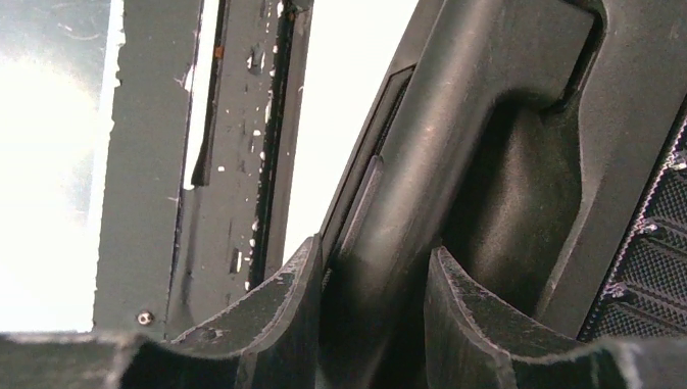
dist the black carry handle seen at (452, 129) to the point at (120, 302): 32 centimeters
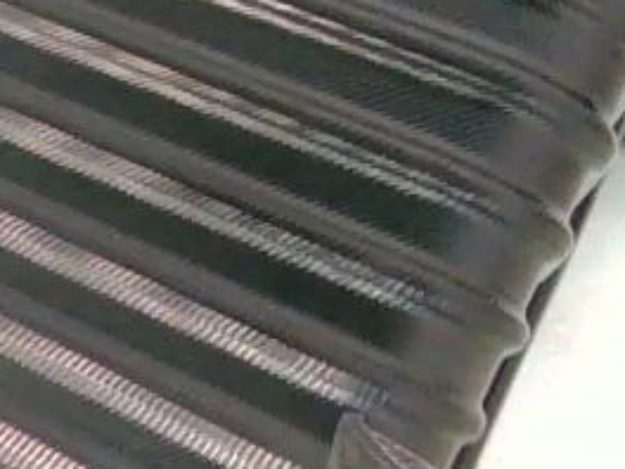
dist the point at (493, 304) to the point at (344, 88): 5 centimeters
